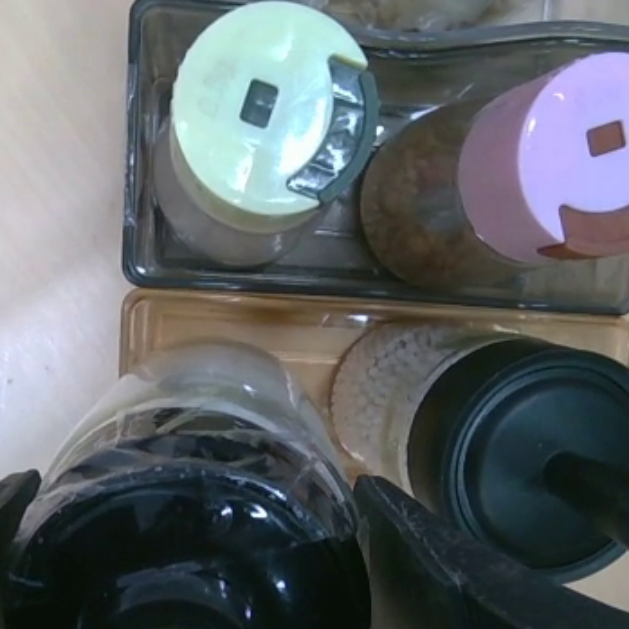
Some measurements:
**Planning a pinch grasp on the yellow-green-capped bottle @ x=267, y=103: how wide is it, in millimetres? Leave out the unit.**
45

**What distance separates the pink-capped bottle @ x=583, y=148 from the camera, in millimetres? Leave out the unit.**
163

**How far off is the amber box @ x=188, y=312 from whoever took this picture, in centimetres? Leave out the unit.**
21.2

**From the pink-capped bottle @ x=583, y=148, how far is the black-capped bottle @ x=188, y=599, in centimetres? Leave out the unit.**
14.2

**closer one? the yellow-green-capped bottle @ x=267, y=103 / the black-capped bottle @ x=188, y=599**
black-capped bottle

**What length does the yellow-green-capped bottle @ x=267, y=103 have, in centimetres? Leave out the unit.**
6.9

